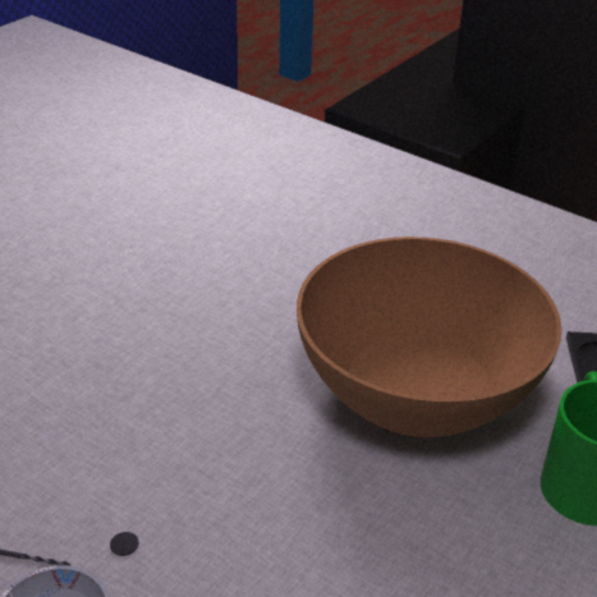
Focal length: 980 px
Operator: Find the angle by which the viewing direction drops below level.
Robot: 37°
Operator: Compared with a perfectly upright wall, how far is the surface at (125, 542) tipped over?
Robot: 90°
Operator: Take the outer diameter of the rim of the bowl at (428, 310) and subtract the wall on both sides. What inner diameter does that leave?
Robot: 21.2 centimeters
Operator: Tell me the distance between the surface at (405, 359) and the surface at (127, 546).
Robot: 30.3 centimeters
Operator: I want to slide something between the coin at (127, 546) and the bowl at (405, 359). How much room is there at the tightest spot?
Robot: 18.5 centimeters
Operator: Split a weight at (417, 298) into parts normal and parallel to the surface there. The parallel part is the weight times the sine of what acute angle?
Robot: 56°
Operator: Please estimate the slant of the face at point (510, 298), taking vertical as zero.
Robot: 21°
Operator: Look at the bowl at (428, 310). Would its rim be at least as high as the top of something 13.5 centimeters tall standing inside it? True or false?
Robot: false
